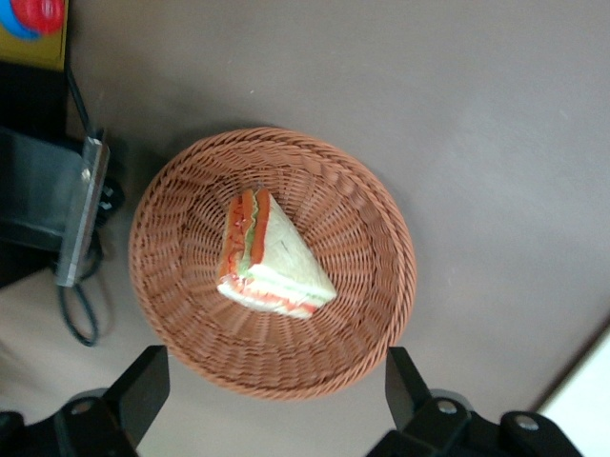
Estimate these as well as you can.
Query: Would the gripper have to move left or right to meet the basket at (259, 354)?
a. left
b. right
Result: a. left
